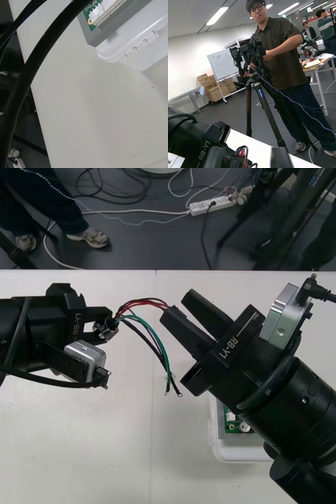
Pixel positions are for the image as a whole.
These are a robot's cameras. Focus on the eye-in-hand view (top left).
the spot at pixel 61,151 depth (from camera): 50 centimetres.
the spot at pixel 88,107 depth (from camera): 48 centimetres.
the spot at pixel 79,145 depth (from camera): 47 centimetres.
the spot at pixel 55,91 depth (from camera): 54 centimetres.
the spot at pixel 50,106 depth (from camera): 55 centimetres.
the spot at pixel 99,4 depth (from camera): 30 centimetres.
